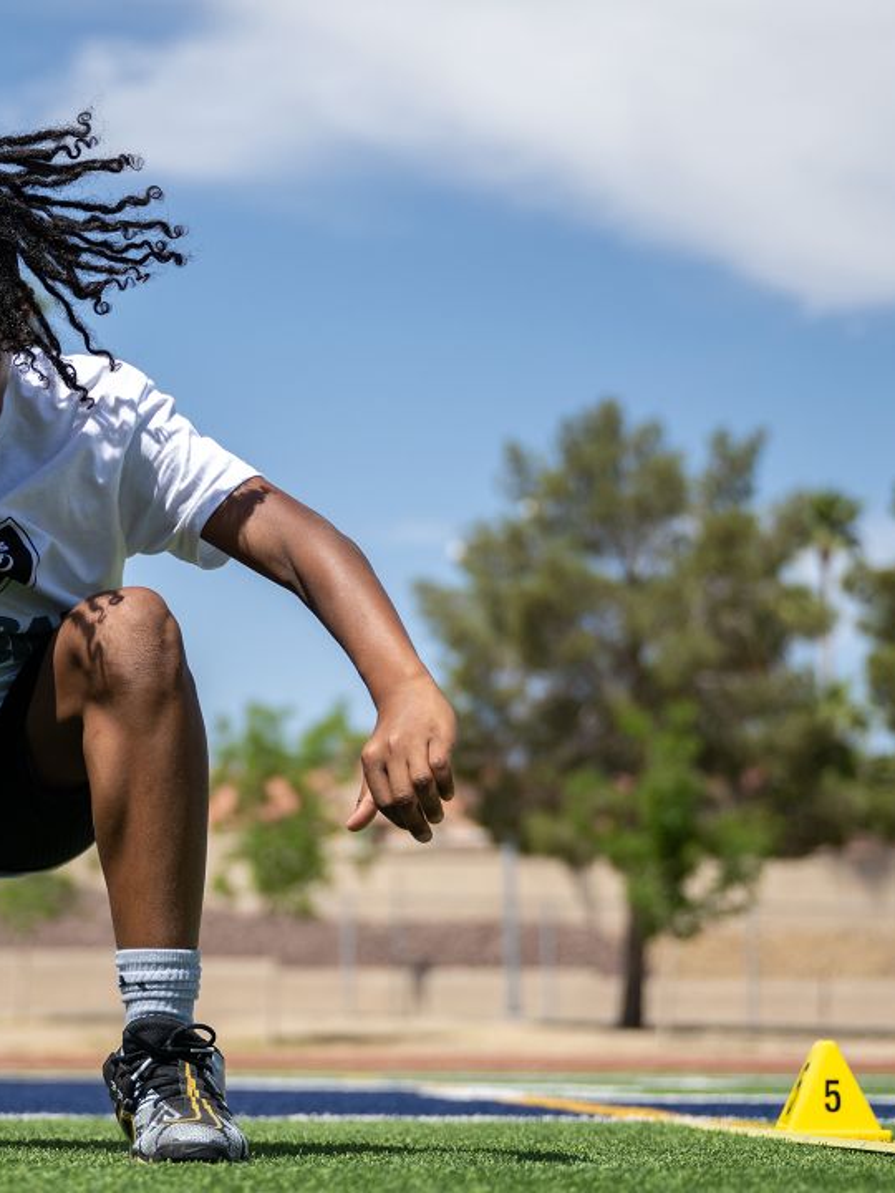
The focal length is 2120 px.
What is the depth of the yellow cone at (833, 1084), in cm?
408.6
